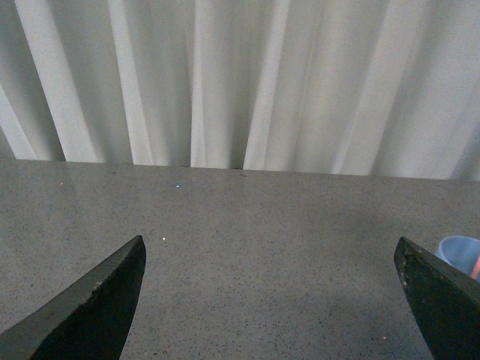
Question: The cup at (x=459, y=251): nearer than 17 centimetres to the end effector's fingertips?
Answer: no

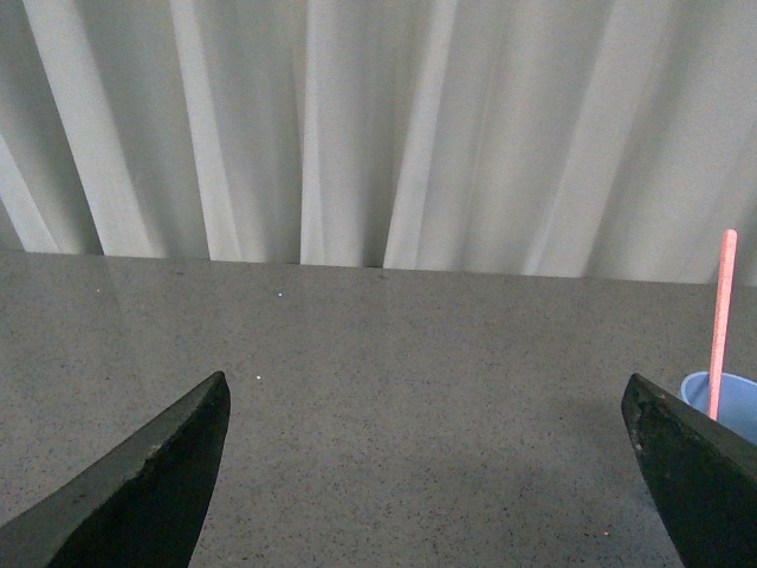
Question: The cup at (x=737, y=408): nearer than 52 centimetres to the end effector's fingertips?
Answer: yes

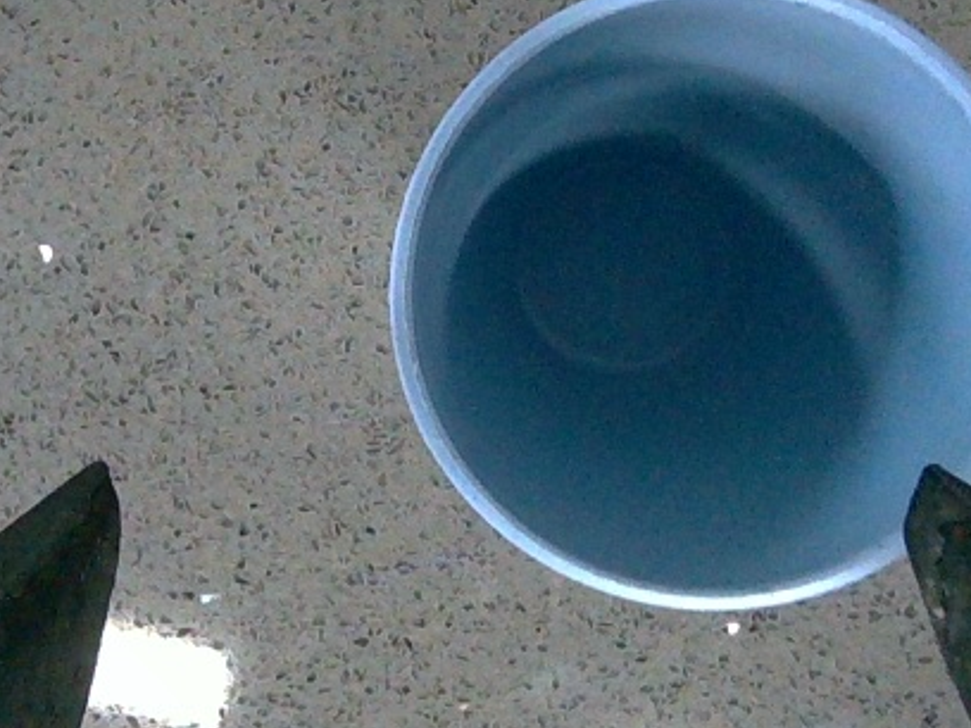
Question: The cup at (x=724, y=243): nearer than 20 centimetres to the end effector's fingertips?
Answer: yes

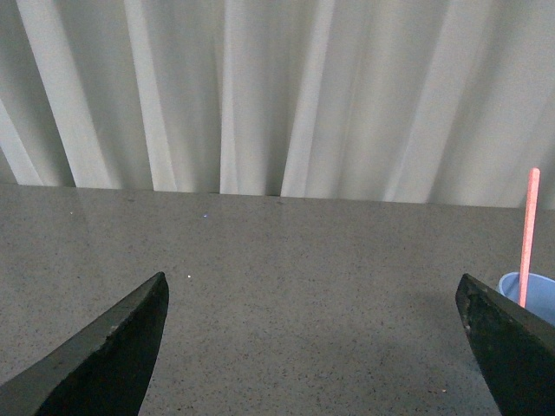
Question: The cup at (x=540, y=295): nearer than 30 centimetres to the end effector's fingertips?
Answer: no

